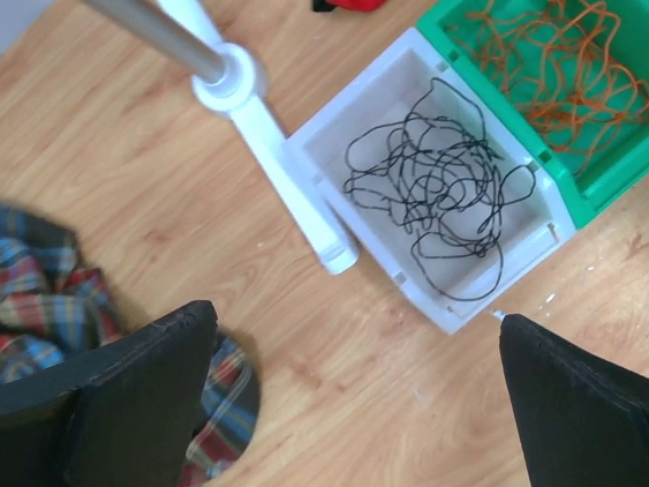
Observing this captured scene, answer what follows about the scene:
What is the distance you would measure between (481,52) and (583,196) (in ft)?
0.44

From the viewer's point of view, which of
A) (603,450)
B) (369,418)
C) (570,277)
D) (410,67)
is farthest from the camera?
(369,418)

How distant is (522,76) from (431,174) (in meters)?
0.10

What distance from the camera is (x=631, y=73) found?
0.35 metres

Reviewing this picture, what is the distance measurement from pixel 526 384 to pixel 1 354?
42.4cm

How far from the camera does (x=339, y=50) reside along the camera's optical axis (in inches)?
16.60

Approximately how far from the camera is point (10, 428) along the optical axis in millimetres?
65

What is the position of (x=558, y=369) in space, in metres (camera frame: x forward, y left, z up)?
(0.100, -0.049, -0.026)

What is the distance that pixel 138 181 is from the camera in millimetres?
464

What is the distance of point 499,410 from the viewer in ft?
1.27

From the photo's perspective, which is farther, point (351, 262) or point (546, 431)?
point (351, 262)

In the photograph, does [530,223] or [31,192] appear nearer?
[530,223]

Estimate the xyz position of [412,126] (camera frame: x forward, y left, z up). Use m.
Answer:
(0.393, -0.070, 0.093)

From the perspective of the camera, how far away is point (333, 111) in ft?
1.12

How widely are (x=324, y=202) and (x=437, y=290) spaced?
116mm

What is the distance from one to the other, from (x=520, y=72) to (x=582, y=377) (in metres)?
0.34

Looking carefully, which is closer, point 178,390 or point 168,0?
point 178,390

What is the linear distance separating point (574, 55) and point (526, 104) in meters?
0.05

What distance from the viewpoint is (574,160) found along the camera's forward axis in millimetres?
370

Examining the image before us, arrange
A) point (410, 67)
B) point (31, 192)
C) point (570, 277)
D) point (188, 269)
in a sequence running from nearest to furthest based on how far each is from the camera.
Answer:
point (410, 67), point (570, 277), point (188, 269), point (31, 192)

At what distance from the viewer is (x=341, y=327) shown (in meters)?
0.42

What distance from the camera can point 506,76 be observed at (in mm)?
368

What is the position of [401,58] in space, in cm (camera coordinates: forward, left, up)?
(33.4, -5.2, 12.4)
